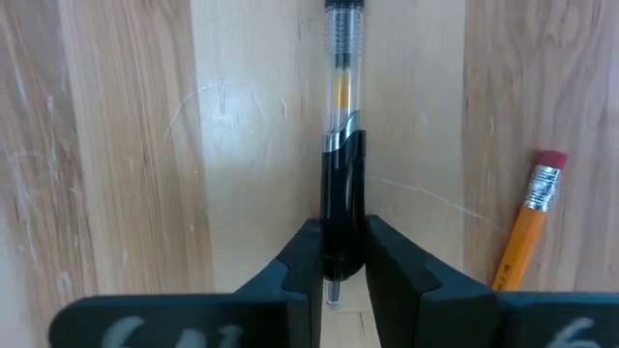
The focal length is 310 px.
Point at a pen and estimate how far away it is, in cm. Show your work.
Position in the image: (343, 164)
Opposite edges: (323, 153), (365, 153)
Span in pixels = 365 - 323 = 42 px
Actual span ≈ 1.3 cm
Depth = focal length * actual span / span in pixels = 310 * 1.3 / 42 = 9.6 cm
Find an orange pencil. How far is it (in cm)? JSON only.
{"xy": [522, 242], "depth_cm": 10.0}
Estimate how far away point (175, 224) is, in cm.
10.7
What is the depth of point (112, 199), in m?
0.106
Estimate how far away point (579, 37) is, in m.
0.092
